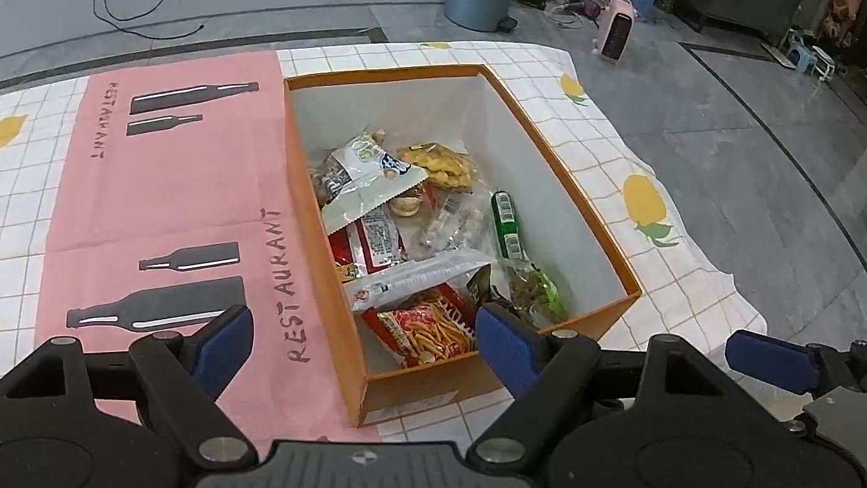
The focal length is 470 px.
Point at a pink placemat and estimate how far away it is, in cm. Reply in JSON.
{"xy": [172, 208], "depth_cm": 44.5}
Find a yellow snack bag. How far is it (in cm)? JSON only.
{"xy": [440, 164], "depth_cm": 43.3}
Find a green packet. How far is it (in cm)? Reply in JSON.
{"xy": [507, 220], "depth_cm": 43.1}
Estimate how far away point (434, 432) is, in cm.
32.4
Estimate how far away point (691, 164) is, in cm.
122.0
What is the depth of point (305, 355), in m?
0.358
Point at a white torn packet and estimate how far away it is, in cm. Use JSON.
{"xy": [368, 195], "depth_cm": 39.5}
